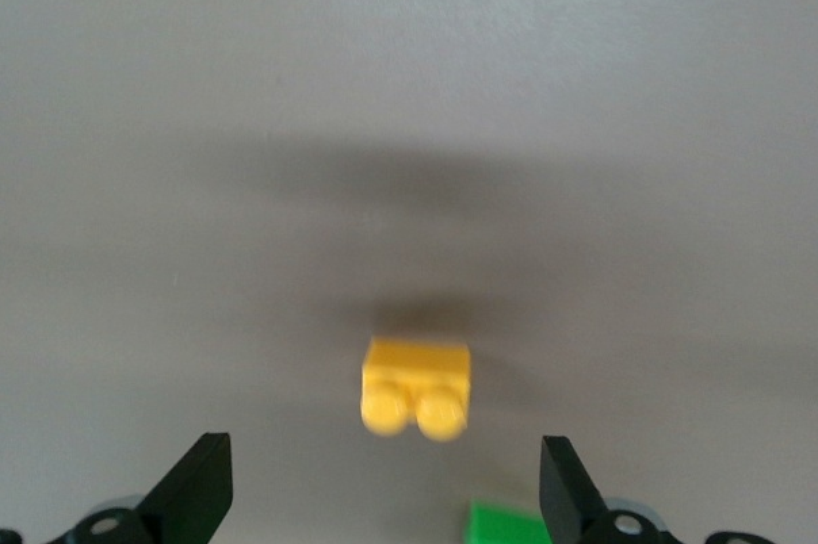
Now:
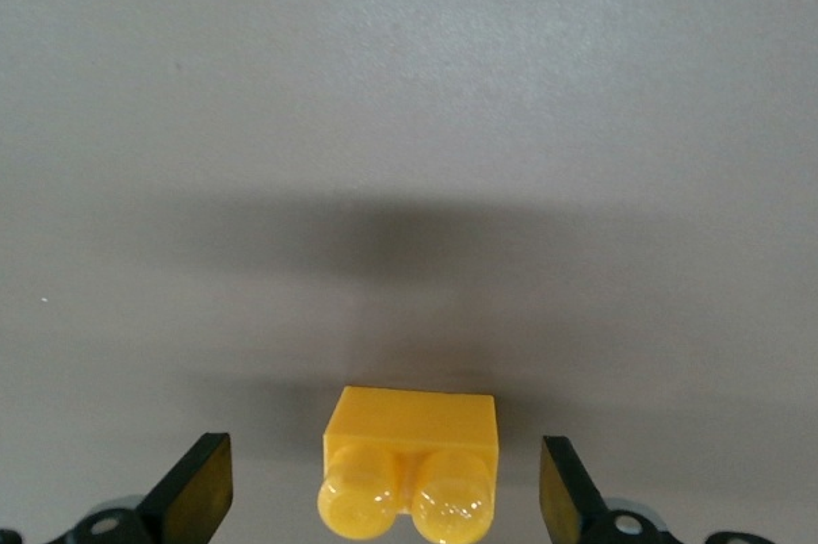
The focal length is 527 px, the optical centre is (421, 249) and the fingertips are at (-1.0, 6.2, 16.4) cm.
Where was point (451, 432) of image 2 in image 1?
[442, 373]
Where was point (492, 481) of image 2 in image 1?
[466, 403]
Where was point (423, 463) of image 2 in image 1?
[425, 392]
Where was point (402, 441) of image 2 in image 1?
[412, 378]
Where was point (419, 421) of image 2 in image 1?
[422, 366]
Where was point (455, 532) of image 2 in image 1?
[444, 432]
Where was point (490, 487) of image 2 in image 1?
[465, 407]
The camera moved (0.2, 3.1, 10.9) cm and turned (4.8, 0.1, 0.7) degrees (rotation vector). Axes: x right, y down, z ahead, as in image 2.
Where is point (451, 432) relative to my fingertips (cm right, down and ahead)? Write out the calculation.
In image 1: (442, 373)
Lens distortion: small, but the point shifts too little to triangulate reliably
Estimated depth ≈ 19.5 cm
Right of the camera = (x - centre x) * depth / focal length = (451 - 421) * 19.5 / 527 = 1.1 cm
Down from the camera = (y - centre y) * depth / focal length = (432 - 249) * 19.5 / 527 = 6.8 cm
From the fingertips = (right, down, depth) - fingertips = (1.1, 6.8, 19.5) - (-1.0, 6.2, 16.4) = (2.1, 0.6, 3.1) cm
If I closed now, would that point be between the fingertips? no
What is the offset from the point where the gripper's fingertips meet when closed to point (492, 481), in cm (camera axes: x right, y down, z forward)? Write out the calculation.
In image 1: (466, 403)
Lens distortion: small, but the point shifts too little to triangulate reliably
Estimated depth ≈ 18.5 cm
Right of the camera = (x - centre x) * depth / focal length = (492 - 421) * 18.5 / 527 = 2.5 cm
Down from the camera = (y - centre y) * depth / focal length = (481 - 249) * 18.5 / 527 = 8.1 cm
From the fingertips = (right, down, depth) - fingertips = (2.5, 8.1, 18.5) - (-1.0, 6.2, 16.4) = (3.5, 1.9, 2.1) cm
If I closed now, would that point be between the fingertips? no
